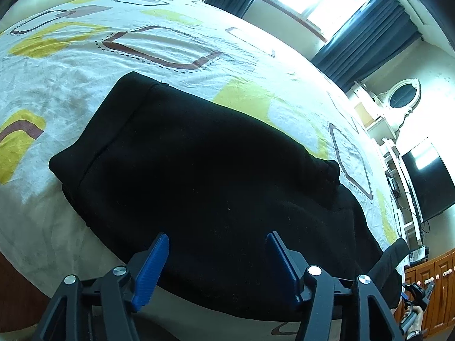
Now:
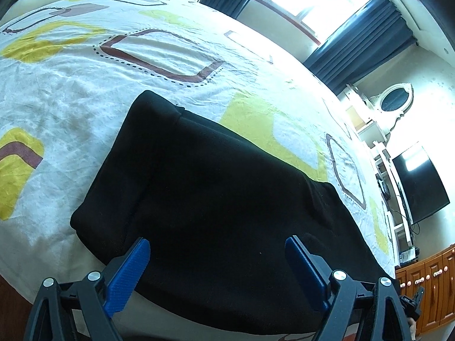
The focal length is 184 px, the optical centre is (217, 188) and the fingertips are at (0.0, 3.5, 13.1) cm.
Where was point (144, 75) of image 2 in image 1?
[140, 64]
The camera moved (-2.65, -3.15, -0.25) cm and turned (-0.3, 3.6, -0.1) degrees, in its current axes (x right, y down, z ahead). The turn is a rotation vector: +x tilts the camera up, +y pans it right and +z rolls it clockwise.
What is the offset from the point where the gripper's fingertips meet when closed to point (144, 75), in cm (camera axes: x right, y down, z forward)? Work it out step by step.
In image 1: (140, 64)
Lens distortion: too large to triangulate
Estimated depth ≈ 21.2 cm
Right of the camera ≈ -10.5 cm
Down from the camera ≈ -16.1 cm
Offset = (right, down, depth) - fingertips = (-10.5, -16.1, 21.2) - (0.0, 3.5, 13.1) = (-10.5, -19.6, 8.1) cm
Is that point where the fingertips would close? no
